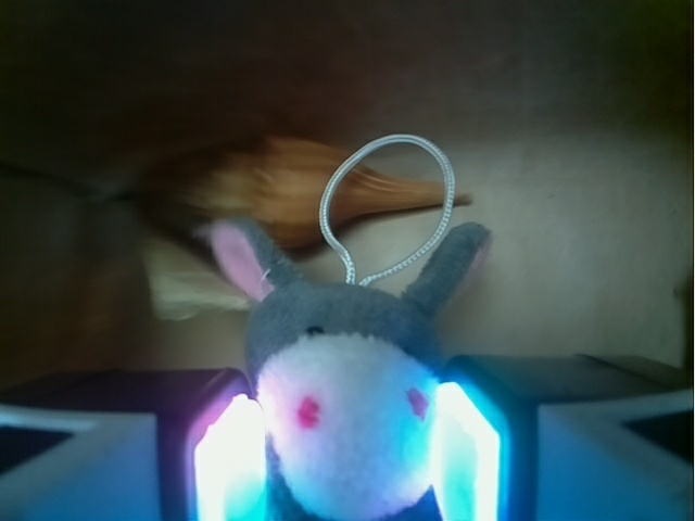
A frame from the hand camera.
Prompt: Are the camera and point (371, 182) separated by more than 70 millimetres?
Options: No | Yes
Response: Yes

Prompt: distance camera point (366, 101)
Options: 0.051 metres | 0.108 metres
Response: 0.108 metres

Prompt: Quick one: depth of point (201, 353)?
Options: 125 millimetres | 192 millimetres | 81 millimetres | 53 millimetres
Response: 125 millimetres

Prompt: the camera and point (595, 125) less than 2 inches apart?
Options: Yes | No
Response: No

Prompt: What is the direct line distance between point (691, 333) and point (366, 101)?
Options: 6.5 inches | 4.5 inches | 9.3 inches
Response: 4.5 inches

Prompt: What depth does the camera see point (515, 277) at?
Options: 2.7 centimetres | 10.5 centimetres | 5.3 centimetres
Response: 10.5 centimetres

